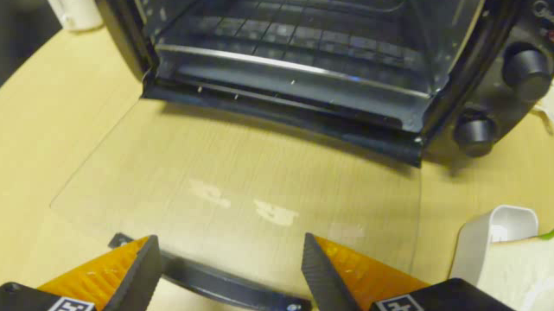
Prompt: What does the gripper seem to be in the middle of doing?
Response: It seems to be opening or closing the toaster oven door.

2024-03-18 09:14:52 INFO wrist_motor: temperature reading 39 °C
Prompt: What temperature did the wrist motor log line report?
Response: The log line reported a temperature of 39 °C.

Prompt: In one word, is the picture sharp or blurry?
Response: Blurry

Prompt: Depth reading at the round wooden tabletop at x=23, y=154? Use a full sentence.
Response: From the lens, the round wooden tabletop at x=23, y=154 is about 25.4 cm away.

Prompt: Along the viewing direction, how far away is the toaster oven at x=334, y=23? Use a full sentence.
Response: Along the camera's viewing axis, the toaster oven at x=334, y=23 is 29.8 cm out.

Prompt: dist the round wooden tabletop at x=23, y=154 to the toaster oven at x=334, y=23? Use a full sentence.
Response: The straight-line distance between the round wooden tabletop at x=23, y=154 and the toaster oven at x=334, y=23 is 43.4 cm.

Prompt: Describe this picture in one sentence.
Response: A gripper with orange and black fingers is held over a light wooden surface, facing a black toaster oven with its glass door open.

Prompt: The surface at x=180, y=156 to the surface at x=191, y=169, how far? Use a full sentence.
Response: Taking depth into account, the surface at x=180, y=156 and the surface at x=191, y=169 are 2.0 cm apart.

